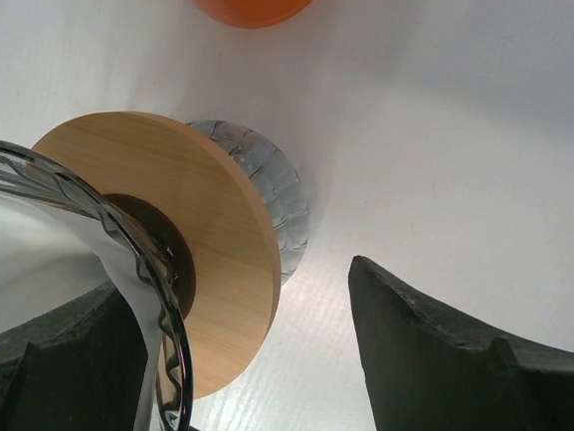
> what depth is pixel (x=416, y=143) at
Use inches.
It's roughly 9.2 inches from the lens.
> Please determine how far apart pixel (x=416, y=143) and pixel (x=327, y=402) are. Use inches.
approx 6.9 inches
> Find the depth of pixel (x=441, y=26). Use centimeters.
It's roughly 21.6 centimeters from the lens.
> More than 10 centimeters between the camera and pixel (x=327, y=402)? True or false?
true
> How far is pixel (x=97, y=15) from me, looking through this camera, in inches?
Around 9.9 inches.
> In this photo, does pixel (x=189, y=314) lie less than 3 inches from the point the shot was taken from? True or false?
false
